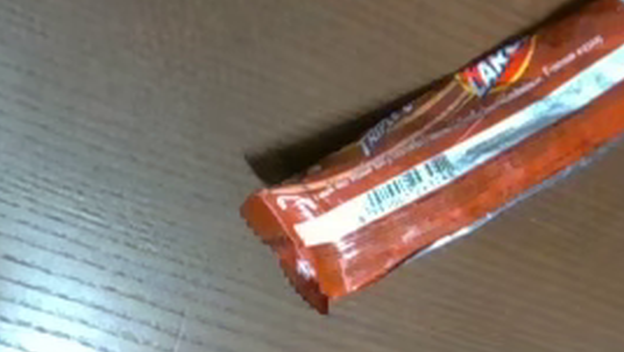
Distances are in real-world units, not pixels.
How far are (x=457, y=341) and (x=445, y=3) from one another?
0.428 feet

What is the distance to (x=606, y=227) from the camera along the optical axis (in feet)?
0.97

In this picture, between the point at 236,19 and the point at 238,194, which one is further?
the point at 238,194

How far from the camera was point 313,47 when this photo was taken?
244 millimetres

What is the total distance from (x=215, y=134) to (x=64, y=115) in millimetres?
48

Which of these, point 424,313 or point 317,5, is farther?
point 424,313

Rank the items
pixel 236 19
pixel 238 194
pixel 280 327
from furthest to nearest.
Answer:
pixel 280 327 > pixel 238 194 > pixel 236 19

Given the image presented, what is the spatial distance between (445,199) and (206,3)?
0.10 metres

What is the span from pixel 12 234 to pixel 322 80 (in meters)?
0.11

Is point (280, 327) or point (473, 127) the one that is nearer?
point (473, 127)

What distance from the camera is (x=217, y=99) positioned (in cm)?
24.1

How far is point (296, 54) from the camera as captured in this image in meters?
0.24

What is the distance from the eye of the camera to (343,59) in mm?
247

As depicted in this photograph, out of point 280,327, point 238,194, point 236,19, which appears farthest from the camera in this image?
point 280,327

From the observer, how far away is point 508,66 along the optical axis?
9.97 inches

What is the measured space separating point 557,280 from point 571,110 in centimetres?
8.2

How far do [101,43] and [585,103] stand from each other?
0.15 metres

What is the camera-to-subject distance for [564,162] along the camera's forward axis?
9.79 inches

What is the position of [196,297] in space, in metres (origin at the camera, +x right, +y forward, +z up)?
(-0.040, 0.264, -0.042)

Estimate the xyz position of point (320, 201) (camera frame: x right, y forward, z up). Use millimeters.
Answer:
(2, 239, -8)

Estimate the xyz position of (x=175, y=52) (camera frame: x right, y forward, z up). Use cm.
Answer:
(-4.2, 23.3, 3.8)

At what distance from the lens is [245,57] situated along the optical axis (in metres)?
0.24

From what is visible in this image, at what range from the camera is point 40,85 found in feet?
0.74
